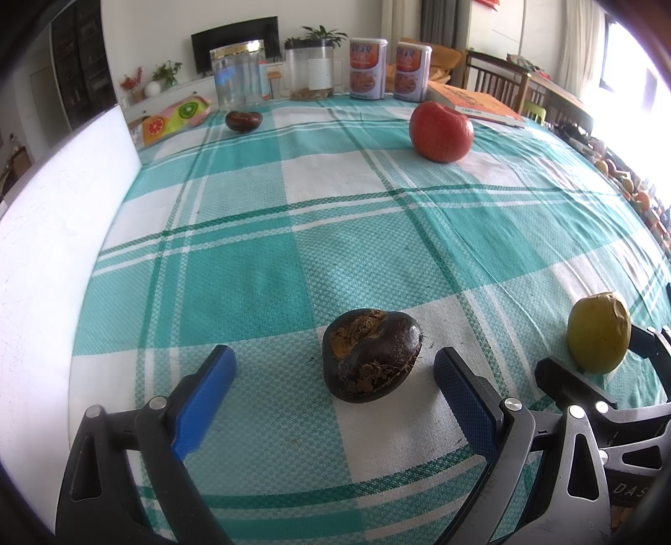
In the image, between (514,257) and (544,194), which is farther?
(544,194)

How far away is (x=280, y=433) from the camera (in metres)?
0.093

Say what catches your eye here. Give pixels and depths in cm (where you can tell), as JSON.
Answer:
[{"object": "red apple", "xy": [439, 132], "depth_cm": 19.7}, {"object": "white board", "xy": [54, 234]}, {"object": "fruit-print packet", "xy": [174, 117], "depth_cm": 29.5}, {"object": "dark brown fruit", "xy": [370, 355], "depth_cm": 8.7}]

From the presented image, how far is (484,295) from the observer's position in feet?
0.432

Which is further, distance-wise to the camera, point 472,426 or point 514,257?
point 514,257

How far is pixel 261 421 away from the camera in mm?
96

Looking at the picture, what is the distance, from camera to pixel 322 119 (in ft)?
0.975

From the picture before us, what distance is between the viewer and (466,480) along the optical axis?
74mm

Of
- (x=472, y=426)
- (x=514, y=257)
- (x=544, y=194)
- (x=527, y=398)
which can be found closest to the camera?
(x=472, y=426)

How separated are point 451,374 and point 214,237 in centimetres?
16.1

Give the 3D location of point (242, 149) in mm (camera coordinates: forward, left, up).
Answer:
(248, 98, 140)

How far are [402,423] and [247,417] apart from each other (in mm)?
66

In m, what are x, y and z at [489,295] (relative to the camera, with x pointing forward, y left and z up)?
(0.132, -0.092, -0.010)

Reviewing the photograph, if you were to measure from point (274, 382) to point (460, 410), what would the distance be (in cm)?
7.8

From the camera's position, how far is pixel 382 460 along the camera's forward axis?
0.085 metres

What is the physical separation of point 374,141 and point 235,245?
0.192 meters

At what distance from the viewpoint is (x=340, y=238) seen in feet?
0.519

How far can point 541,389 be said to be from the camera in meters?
0.093
